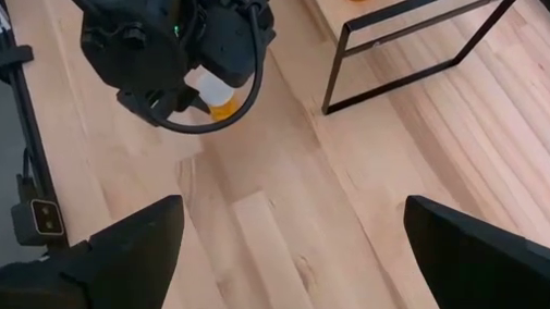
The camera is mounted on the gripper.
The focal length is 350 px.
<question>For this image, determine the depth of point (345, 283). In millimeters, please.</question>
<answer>about 411 millimetres</answer>
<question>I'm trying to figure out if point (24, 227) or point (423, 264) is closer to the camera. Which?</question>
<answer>point (423, 264)</answer>
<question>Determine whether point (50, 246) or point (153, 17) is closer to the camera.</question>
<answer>point (153, 17)</answer>
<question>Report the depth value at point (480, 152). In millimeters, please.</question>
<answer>about 453 millimetres</answer>
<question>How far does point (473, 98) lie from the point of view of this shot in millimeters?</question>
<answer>about 474 millimetres</answer>
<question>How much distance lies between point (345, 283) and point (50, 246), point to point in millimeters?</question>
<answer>about 347 millimetres</answer>
